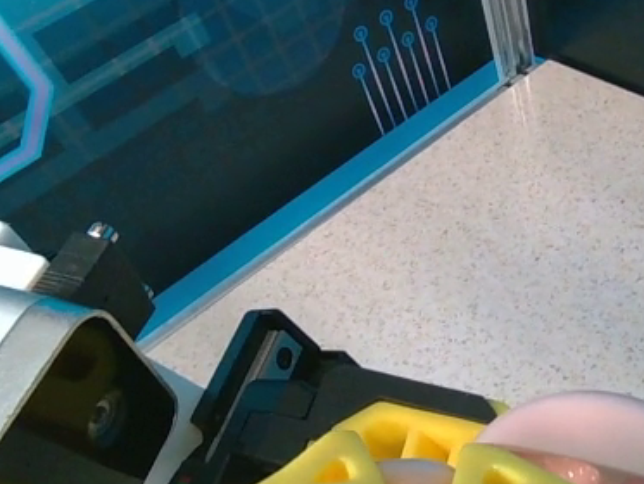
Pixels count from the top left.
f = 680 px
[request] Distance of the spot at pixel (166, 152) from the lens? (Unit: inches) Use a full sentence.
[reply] The camera sees the spot at pixel (166, 152) at a depth of 28.2 in.
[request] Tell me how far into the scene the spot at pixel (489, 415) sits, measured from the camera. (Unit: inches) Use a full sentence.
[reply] The camera is separated from the spot at pixel (489, 415) by 5.4 in.
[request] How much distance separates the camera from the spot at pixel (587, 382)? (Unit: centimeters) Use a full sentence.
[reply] From the viewpoint of this photo, the spot at pixel (587, 382) is 51.8 cm away.
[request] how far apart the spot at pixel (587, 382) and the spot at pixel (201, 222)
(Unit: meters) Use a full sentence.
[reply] A straight line from the spot at pixel (587, 382) to the spot at pixel (201, 222) would be 0.450 m long.
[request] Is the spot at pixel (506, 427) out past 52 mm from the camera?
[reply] Yes
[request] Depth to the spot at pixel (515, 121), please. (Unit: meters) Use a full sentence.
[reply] The distance between the lens and the spot at pixel (515, 121) is 0.763 m.
